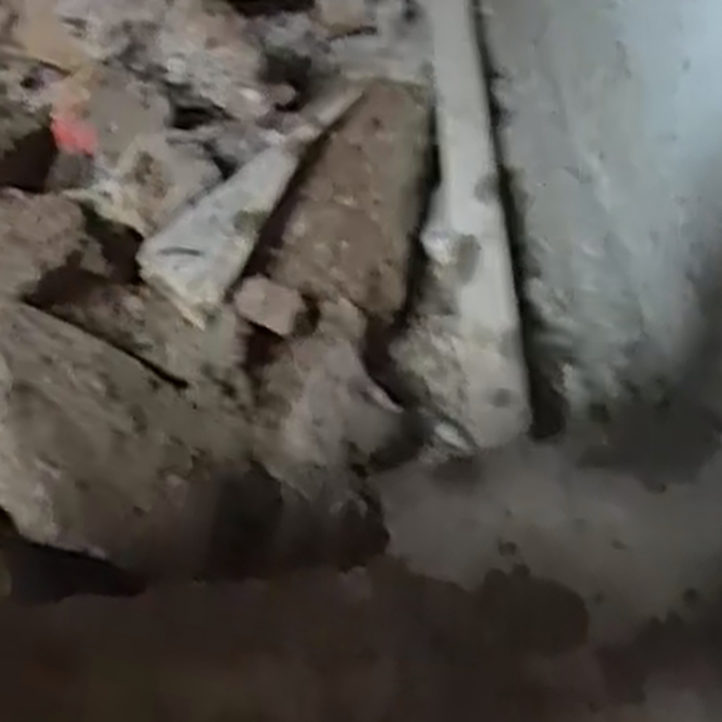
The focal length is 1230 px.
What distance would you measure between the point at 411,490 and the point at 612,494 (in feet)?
0.364

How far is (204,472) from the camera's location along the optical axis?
2.835 ft

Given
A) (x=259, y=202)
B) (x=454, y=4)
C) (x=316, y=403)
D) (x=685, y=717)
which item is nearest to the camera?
(x=685, y=717)

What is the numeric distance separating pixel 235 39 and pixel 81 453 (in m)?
0.501

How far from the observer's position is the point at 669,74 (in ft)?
2.759

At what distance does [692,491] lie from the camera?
2.323ft

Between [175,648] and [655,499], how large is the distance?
273mm

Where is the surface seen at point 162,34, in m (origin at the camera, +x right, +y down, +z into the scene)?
(-0.192, -0.317, 1.166)

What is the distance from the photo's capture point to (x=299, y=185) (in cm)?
110.0

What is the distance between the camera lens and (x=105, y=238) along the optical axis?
3.552 feet

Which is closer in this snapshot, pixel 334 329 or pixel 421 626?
pixel 421 626

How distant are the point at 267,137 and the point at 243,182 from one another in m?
0.118

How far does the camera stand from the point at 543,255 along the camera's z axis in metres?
1.117

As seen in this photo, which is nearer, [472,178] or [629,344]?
[629,344]

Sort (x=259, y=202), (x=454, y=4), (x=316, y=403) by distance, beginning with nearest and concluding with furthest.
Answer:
1. (x=316, y=403)
2. (x=259, y=202)
3. (x=454, y=4)

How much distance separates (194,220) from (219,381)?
0.547 ft

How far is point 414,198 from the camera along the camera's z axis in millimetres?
1165

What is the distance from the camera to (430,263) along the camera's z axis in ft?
3.679

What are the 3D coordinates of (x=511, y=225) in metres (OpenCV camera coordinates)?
(0.138, -0.127, 1.157)

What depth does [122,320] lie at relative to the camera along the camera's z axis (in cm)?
98.6

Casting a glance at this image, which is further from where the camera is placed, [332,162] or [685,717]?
[332,162]

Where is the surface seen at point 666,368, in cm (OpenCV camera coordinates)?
(21.9, 0.3, 92.6)

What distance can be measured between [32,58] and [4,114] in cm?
17.6
